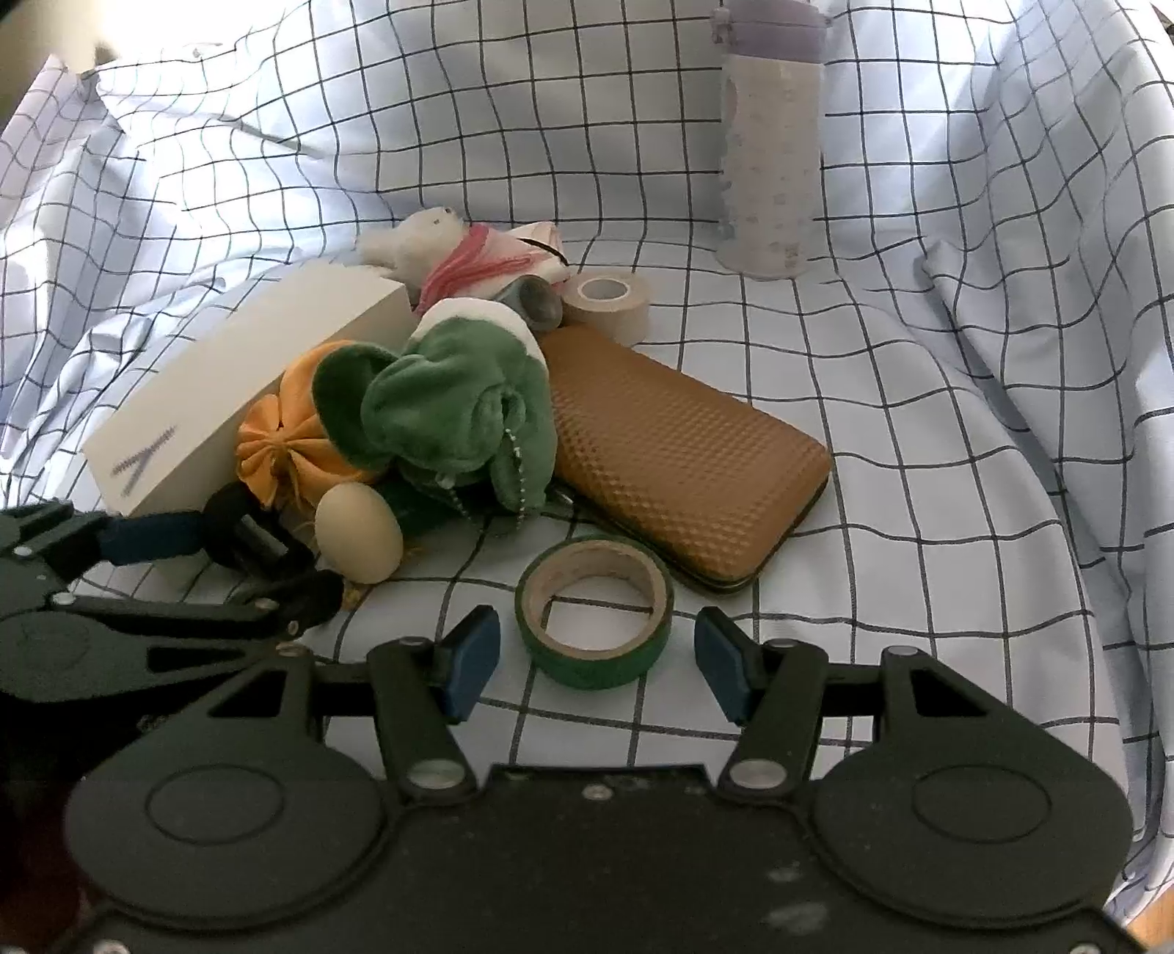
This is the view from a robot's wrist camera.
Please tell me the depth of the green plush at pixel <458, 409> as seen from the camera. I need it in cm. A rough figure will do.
The camera is 16 centimetres from the green plush at pixel <458, 409>.
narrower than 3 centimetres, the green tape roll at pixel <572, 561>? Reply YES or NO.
NO
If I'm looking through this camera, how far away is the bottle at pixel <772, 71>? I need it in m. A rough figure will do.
Approximately 0.22 metres.
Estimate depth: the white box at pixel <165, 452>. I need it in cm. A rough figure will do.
Close to 18 centimetres.
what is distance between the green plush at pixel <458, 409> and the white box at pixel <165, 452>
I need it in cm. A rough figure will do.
14 centimetres or so.
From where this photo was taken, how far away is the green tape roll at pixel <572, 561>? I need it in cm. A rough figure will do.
Its depth is about 17 centimetres.
